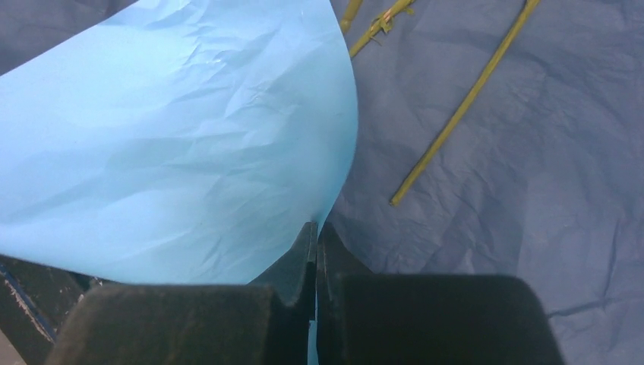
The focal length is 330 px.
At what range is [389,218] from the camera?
192 mm

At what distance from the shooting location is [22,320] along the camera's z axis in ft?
1.051

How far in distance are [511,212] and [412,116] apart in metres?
0.073

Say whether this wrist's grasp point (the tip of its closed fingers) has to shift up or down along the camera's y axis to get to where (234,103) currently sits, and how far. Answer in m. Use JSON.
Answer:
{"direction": "up", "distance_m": 0.060}

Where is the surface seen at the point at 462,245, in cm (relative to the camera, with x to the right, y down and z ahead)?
(7.8, 3.3, 18.2)

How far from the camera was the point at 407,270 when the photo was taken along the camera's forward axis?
192 mm

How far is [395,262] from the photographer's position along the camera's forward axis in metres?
0.194

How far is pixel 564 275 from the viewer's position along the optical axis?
169 mm

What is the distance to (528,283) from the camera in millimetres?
175

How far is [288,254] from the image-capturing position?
102mm

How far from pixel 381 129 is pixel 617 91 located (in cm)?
11.0

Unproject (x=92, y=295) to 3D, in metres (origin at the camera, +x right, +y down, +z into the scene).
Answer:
(-0.023, 0.011, 0.032)

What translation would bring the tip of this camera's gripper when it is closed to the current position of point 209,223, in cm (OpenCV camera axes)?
(-5.3, 0.3, 2.7)

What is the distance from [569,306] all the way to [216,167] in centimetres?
19.9

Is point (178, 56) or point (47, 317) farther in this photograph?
point (47, 317)

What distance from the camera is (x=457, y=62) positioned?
170 mm

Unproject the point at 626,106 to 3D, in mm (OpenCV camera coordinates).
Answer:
(141, -37, 151)

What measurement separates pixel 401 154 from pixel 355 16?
8.1 centimetres

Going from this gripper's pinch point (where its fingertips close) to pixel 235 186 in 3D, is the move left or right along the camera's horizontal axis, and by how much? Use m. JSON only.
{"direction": "left", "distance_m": 0.038}

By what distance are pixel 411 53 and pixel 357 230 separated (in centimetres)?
10.4

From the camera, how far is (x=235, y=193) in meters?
0.175

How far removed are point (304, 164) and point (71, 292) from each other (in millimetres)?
277

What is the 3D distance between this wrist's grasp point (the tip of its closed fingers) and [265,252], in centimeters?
4.2

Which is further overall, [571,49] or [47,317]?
[47,317]
